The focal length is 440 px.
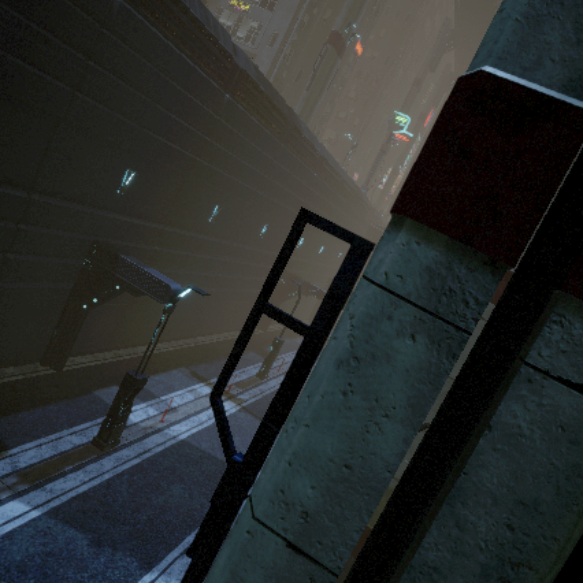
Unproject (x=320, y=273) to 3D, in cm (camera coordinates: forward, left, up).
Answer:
(4105, -302, 169)

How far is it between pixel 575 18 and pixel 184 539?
13.2 meters

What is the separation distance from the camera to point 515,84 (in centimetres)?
274

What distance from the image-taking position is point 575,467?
2.61m

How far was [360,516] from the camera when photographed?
10.2 feet

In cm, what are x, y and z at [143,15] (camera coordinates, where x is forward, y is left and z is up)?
(1396, 437, 834)

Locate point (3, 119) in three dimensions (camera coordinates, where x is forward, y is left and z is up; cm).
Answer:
(1204, 712, 431)

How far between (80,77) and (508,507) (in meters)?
14.6

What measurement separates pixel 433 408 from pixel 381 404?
10.9 meters

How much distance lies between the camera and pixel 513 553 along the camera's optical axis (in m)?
2.73

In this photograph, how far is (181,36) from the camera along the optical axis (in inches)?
625

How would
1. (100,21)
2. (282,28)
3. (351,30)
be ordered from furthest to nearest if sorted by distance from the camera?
(282,28) > (351,30) > (100,21)

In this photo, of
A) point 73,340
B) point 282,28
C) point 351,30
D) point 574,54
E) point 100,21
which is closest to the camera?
point 574,54

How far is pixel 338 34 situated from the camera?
31.9 metres

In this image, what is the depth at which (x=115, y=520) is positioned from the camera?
11606 mm

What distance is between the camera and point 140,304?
20.5 m

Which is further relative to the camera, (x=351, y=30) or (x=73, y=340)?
(x=351, y=30)

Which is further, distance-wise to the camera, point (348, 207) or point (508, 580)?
point (348, 207)

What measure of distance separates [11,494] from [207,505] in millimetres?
4894

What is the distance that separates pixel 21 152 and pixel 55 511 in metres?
9.26

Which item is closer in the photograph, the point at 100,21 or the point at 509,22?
the point at 509,22

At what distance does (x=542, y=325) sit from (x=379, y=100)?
64290 mm

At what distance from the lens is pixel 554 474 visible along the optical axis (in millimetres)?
2648
